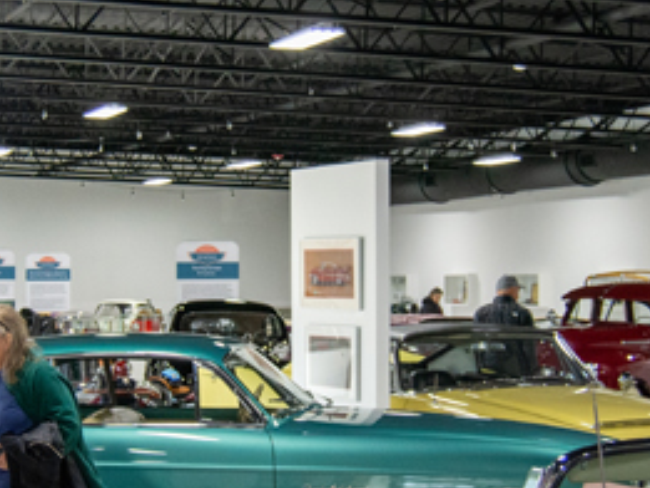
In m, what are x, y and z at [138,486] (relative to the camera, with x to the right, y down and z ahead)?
(-0.93, 1.21, 6.50)

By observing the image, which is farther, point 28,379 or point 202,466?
point 202,466

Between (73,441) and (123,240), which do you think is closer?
(73,441)

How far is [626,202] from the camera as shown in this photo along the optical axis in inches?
1079

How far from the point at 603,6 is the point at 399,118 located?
371 inches

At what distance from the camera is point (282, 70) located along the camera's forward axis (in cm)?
2126

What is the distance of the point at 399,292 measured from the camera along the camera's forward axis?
33.6m

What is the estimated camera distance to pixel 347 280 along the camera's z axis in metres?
10.6

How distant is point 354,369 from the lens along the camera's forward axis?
1027 centimetres

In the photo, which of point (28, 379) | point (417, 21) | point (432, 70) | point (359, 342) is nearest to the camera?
point (28, 379)

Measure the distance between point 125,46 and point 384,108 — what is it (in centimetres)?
651

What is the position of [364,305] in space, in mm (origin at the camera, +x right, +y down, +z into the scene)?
(306, 483, 10368)

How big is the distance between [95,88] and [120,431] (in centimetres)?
1661

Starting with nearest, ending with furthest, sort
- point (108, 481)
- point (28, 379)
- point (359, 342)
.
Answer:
point (28, 379)
point (108, 481)
point (359, 342)

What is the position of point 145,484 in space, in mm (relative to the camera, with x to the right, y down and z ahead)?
(-899, 1202, 6511)

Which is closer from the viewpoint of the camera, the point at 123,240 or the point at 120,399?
the point at 120,399

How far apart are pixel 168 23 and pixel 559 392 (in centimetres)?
1323

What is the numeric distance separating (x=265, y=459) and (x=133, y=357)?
0.92 metres

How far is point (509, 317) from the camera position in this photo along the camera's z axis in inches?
524

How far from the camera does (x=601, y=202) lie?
28177 mm

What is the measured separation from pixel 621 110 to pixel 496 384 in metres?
15.6

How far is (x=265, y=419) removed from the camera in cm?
672

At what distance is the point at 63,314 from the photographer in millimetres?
25263
